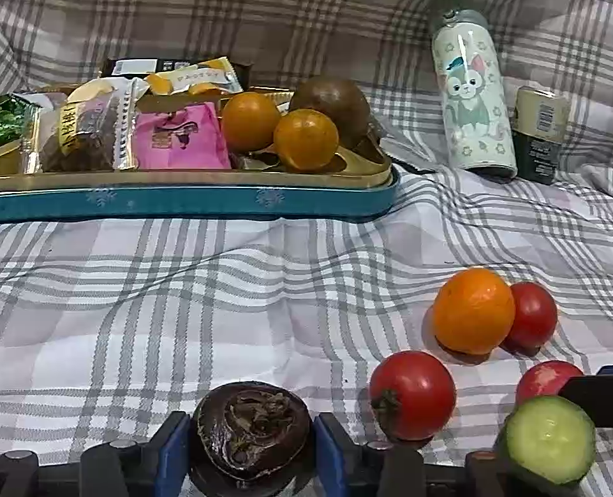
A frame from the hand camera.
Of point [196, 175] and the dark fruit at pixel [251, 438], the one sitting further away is point [196, 175].
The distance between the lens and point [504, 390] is twenty centimetres.
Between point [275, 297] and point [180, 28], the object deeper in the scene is point [180, 28].
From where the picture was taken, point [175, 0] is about forty centimetres away.
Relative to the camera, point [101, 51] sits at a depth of forty-one centimetres.
